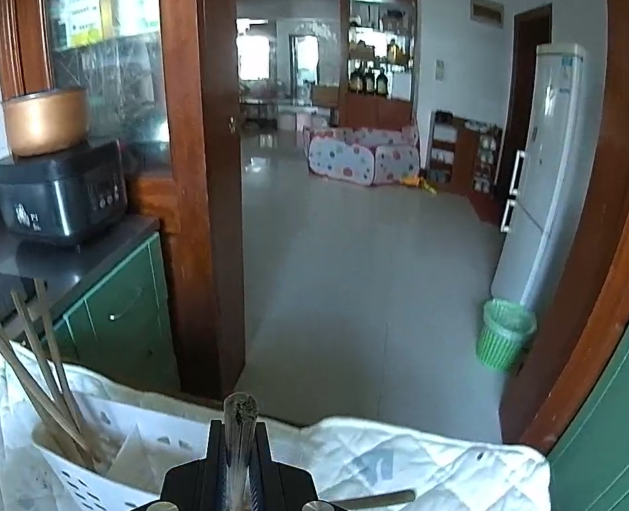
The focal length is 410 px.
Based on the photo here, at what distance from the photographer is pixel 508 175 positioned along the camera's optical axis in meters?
3.752

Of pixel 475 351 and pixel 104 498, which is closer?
pixel 104 498

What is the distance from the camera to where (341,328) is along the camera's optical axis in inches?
75.68

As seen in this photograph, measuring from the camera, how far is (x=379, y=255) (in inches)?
104.00

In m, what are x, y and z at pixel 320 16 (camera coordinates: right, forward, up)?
(0.219, 4.277, 2.855)

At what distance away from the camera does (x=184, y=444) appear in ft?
0.881

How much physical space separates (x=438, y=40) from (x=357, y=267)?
2.810 meters

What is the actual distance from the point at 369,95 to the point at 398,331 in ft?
10.930

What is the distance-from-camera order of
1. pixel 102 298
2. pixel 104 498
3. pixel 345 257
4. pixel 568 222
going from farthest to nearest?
pixel 345 257
pixel 568 222
pixel 102 298
pixel 104 498

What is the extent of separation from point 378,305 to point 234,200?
3.792 feet

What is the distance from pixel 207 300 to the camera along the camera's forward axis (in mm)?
1158

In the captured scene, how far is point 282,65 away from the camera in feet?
15.240

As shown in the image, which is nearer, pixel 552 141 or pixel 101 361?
pixel 101 361

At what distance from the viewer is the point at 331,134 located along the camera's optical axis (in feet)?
13.266

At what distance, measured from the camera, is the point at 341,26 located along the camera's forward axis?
167.39 inches

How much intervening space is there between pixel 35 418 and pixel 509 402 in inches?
62.08

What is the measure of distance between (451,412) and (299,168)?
3224 millimetres

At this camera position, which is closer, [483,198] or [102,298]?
[102,298]

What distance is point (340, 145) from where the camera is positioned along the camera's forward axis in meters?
3.834

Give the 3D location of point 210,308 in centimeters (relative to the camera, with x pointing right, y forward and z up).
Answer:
(-30.6, 117.1, -15.4)

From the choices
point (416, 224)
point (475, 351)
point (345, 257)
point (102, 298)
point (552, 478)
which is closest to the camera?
point (102, 298)

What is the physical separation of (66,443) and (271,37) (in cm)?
511.6

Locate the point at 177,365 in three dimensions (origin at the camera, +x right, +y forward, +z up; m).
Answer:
(-0.439, 1.221, -0.349)
